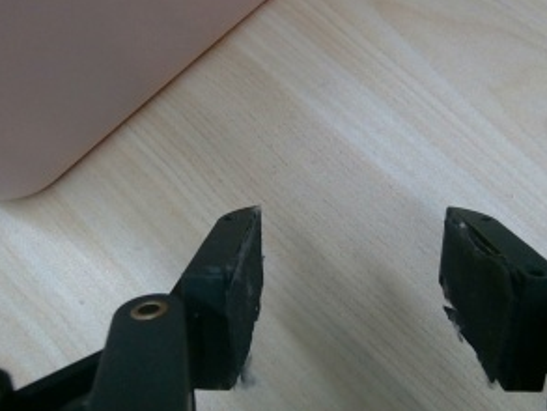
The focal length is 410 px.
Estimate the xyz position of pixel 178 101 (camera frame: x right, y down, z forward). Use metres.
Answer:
(-0.033, -0.037, 0.150)

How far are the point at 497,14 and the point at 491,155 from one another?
61 millimetres

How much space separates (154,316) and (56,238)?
0.087 metres

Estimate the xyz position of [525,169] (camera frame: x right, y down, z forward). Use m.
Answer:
(0.085, -0.012, 0.128)

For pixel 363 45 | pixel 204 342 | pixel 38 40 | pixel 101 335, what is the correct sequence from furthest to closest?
pixel 363 45
pixel 101 335
pixel 38 40
pixel 204 342

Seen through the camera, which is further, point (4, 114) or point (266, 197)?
point (266, 197)

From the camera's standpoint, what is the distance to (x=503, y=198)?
126 mm

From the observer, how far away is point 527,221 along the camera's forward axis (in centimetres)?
12.3

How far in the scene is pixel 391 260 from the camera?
124 mm

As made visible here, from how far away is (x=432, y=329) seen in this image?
0.116 meters

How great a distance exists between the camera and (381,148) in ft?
0.447

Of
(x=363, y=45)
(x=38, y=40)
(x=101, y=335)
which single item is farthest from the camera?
(x=363, y=45)

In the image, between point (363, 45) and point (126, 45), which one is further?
point (363, 45)

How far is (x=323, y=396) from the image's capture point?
114 millimetres

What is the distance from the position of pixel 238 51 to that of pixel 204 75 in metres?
0.016

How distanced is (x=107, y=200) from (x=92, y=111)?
0.094 feet

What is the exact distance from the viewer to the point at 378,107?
14.1 cm

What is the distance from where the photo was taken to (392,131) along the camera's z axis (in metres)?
0.138

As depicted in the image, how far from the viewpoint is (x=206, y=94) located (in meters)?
0.149

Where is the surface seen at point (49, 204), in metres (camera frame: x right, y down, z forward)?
(-0.073, 0.000, 0.142)

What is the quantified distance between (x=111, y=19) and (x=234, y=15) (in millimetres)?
48

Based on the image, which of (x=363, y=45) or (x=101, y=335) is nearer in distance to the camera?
(x=101, y=335)

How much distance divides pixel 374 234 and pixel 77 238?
0.095 meters
